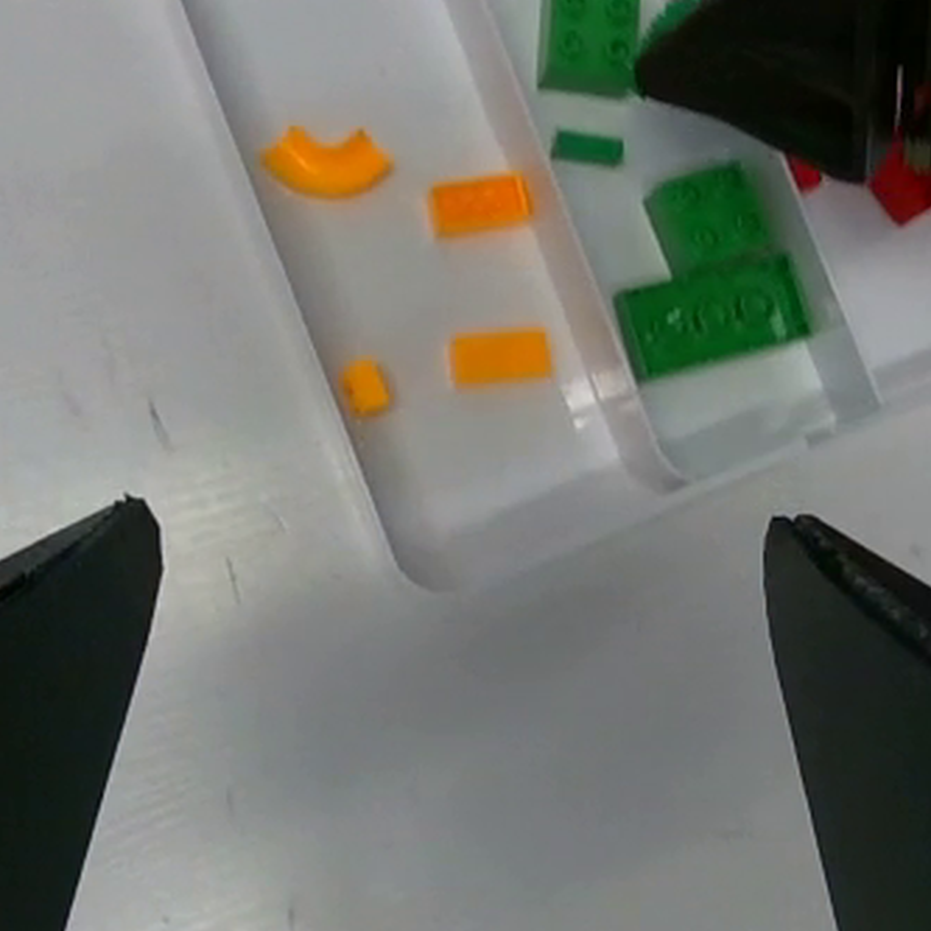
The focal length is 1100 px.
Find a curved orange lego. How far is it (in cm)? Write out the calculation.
Location: (328, 171)
Edges: (263, 160), (389, 165)
Apparent size = √((389 - 263)² + (165 - 160)²) = 126 px
Actual size ≈ 4.2 cm
Depth = focal length × actual size / apparent size = 1100 × 4.2 / 126 = 36.7 cm
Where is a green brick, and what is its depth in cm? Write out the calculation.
Location: (591, 9)
Edges: (539, 25), (637, 35)
Apparent size = √((637 - 539)² + (35 - 25)²) = 99 px
Actual size ≈ 3.4 cm
Depth = focal length × actual size / apparent size = 1100 × 3.4 / 99 = 37.8 cm
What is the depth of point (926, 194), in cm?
38.2
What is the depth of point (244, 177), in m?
0.35
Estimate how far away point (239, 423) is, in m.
0.36
